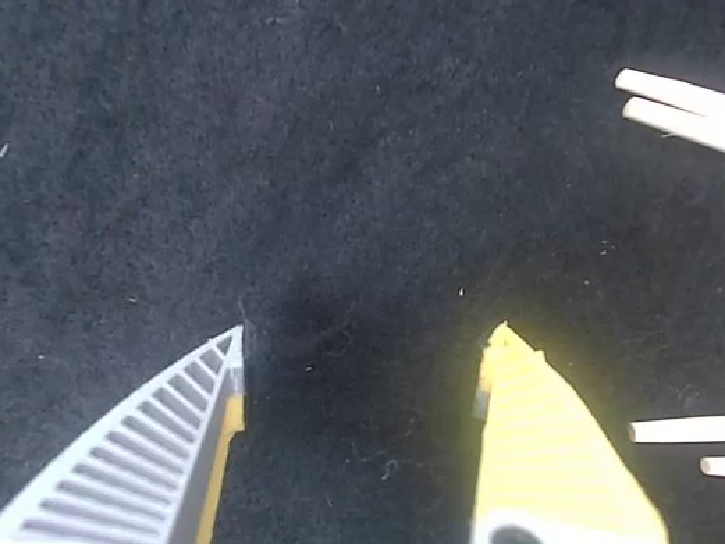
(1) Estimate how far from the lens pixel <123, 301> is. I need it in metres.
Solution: Approximately 0.129 m.
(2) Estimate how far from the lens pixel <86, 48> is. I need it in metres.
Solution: Approximately 0.122 m.
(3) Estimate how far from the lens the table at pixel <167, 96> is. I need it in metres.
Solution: Approximately 0.124 m.
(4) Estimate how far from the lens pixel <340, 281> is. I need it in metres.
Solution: Approximately 0.132 m.
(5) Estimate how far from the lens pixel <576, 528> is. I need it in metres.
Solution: Approximately 0.079 m.
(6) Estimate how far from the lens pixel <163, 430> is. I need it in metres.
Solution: Approximately 0.096 m.
